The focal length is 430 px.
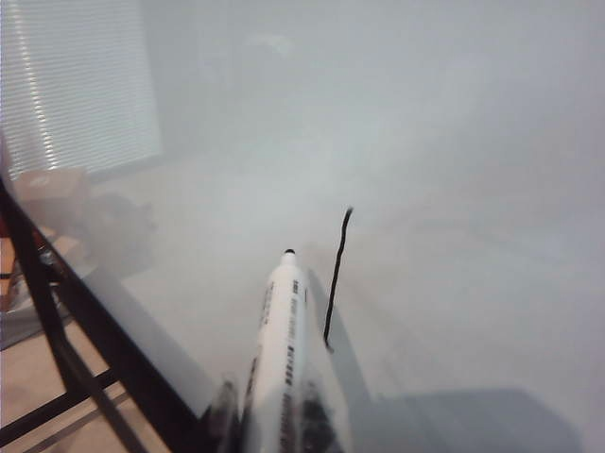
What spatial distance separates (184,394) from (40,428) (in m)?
1.01

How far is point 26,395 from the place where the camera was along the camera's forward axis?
1255mm

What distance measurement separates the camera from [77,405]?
4.040 ft

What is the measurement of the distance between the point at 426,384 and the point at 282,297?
0.08 metres

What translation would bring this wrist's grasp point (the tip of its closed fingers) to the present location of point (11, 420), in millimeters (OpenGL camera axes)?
(-810, -504, -1087)

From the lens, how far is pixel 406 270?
0.555 feet

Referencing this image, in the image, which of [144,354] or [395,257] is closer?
[395,257]

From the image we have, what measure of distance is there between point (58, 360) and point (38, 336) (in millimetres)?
276

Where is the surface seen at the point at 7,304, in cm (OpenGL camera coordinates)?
(-99.9, -26.4, -143.1)

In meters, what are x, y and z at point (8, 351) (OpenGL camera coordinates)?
(-0.979, -0.415, -1.409)

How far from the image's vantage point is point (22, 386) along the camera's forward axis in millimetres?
1286

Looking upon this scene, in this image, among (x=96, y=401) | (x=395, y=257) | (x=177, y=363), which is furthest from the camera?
(x=96, y=401)

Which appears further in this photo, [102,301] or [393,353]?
[102,301]

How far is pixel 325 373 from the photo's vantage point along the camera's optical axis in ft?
0.76

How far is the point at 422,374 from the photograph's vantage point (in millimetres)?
179

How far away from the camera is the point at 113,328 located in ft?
1.83

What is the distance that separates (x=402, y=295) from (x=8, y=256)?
5.662 feet

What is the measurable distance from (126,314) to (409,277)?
426 millimetres

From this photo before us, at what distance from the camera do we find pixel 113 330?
1.823ft

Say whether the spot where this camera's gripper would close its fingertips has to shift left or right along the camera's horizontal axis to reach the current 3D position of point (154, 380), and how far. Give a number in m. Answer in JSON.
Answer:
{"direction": "left", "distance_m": 0.165}

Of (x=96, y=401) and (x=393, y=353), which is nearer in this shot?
(x=393, y=353)

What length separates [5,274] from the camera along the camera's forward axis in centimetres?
147.0

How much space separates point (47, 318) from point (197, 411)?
3.062 ft

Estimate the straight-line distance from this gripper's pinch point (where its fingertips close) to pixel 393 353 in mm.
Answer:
104

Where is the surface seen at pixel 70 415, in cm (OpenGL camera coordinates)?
(-66.1, -53.2, -120.1)

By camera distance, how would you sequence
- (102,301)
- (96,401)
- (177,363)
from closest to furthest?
(177,363) < (102,301) < (96,401)
